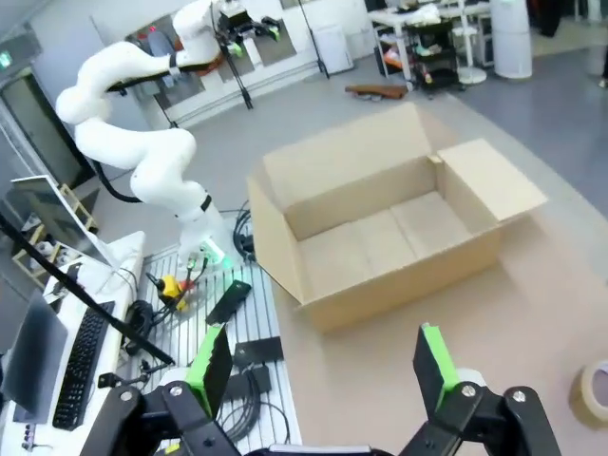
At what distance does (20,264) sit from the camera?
2334 mm

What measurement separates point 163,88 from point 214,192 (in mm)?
1819

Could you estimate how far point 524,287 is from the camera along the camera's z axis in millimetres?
523

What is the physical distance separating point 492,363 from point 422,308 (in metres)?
0.160

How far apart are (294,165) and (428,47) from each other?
2.706 m

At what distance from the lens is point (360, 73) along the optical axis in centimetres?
369.0

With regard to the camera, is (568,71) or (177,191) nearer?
(177,191)

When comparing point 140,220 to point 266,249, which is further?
point 140,220

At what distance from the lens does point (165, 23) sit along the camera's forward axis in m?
3.237

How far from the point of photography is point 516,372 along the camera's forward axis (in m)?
0.435

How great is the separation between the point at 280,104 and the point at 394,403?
371.7cm

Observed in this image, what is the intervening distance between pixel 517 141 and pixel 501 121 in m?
0.303

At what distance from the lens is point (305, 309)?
0.536m

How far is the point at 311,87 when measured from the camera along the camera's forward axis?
3804 millimetres

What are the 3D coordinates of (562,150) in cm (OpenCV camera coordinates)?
(178.8, -60.2, 187.8)

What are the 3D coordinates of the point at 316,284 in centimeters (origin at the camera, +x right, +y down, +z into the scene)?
(2.2, 9.5, 68.8)

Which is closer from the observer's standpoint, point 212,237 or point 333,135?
point 333,135

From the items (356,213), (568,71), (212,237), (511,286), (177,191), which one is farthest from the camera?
(568,71)

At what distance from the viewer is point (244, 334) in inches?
32.96

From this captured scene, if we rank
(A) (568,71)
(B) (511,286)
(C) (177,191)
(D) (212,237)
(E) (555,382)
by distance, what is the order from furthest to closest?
1. (A) (568,71)
2. (D) (212,237)
3. (C) (177,191)
4. (B) (511,286)
5. (E) (555,382)

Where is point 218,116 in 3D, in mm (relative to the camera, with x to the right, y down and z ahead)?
(-1109, -1523, 4088)

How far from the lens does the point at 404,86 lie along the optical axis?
304.9 centimetres

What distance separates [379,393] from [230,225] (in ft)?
2.551
